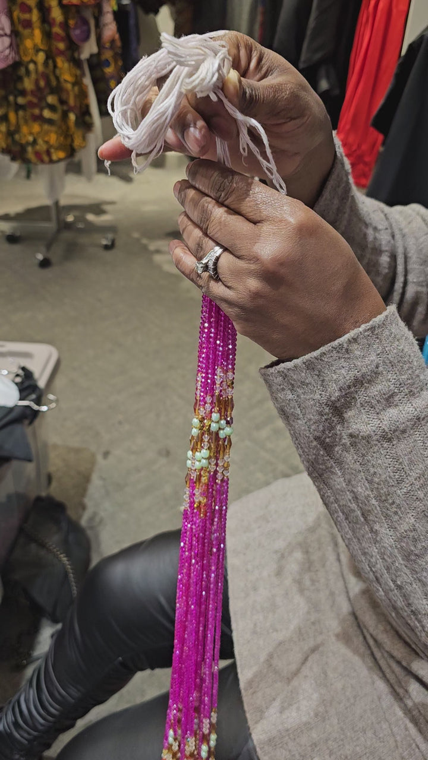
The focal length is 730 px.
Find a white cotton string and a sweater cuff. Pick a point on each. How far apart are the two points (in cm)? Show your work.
White cotton string: at (181, 81), depth ≈ 43.0 cm
Sweater cuff: at (346, 380), depth ≈ 45.5 cm
Gap across the image ≈ 20.4 cm
Depth gap = 45.5 − 43.0 = 2.5 cm
Total distance = √(gap across the image² + depth gap²) = √(20.4² + 2.5²) = 20.6 cm
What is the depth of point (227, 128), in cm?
47.2
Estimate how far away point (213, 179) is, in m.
0.471
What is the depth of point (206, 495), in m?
0.565
